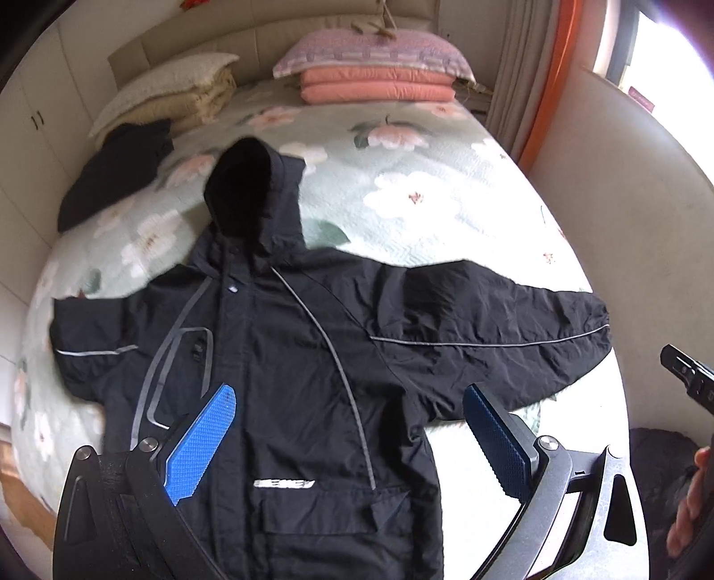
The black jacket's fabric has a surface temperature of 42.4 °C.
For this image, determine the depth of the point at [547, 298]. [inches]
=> 16.5
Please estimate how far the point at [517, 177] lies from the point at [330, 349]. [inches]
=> 28.3
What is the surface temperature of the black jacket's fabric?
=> 42.4 °C
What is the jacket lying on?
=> A bed with a floral cover
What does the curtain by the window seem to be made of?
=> Fabric
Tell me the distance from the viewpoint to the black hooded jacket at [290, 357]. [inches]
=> 15.0
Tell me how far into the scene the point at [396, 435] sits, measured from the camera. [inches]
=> 12.4
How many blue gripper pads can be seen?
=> There are two blue gripper pads.
